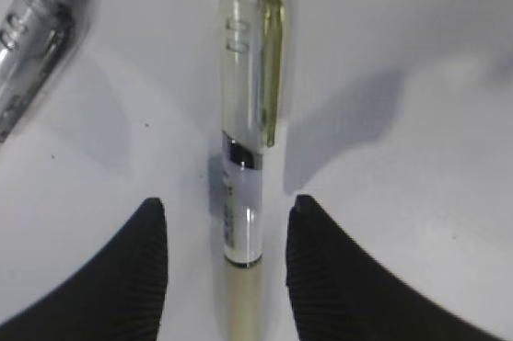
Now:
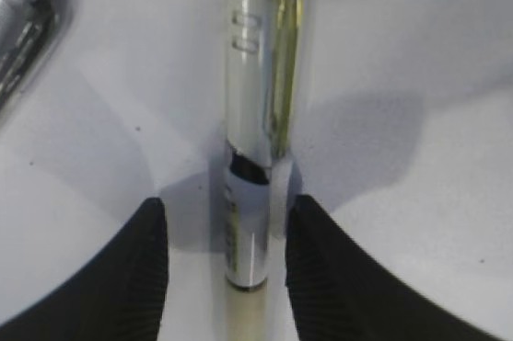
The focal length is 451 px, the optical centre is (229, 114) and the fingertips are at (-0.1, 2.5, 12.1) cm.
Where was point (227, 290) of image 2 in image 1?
[227, 268]
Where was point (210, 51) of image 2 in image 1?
[207, 53]
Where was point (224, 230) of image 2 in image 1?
[222, 212]
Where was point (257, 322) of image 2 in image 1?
[254, 297]
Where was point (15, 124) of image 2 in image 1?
[38, 122]
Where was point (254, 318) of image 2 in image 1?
[252, 294]
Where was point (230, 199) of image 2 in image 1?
[227, 183]
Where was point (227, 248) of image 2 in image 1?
[225, 228]
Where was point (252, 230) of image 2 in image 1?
[248, 209]
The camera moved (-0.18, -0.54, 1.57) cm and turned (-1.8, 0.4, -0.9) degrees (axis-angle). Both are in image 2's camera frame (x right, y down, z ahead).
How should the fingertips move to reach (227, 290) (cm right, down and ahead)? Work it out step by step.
Same point in image 1: (227, 268)
Lens distortion: small
Without the rotation = (227, 268) rotated by (1.8, -0.4, 0.9) degrees = (222, 252)
Disparity in y = 252 - 290 = -38 px
Pixels from centre = 252 - 114 = 138 px
Depth = (focal length × move down - pixels from centre × move ahead) / disparity = (451 × (-0.54) - 138 × 1.57) / (-38) = (-243.54 - 216.66) / (-38) = -460.2 / (-38) = 12.1 cm
Right of the camera = (x - centre x) × depth / focal length = (227 - 229) × 12.1 / 451 = -0.1 cm
Down from the camera = (y - centre y) × depth / focal length = (290 - 114) × 12.1 / 451 = 4.7 cm
Offset = (right, down, depth) - fingertips = (-0.1, 4.7, 12.1) - (-0.1, 2.5, 12.1) = (0.0, 2.2, 0.0) cm
Between the fingers? no
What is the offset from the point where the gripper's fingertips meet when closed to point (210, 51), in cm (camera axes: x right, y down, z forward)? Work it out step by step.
Same point in image 1: (207, 53)
Lens distortion: small
Without the rotation = (207, 53) rotated by (1.8, -0.4, 0.9) degrees = (205, 38)
Disparity in y = 38 - 51 = -13 px
Pixels from centre = 38 - 114 = -76 px
Depth = (focal length × move down - pixels from centre × move ahead) / disparity = (451 × (-0.54) - (-76) × 1.57) / (-13) = (-243.54 - (-119.32)) / (-13) = -124.22 / (-13) = 9.6 cm
Right of the camera = (x - centre x) × depth / focal length = (210 - 229) × 9.6 / 451 = -0.4 cm
Down from the camera = (y - centre y) × depth / focal length = (51 - 114) × 9.6 / 451 = -1.3 cm
Offset = (right, down, depth) - fingertips = (-0.4, -1.3, 9.6) - (-0.1, 2.5, 12.1) = (-0.3, -3.8, -2.5) cm
Between the fingers? no
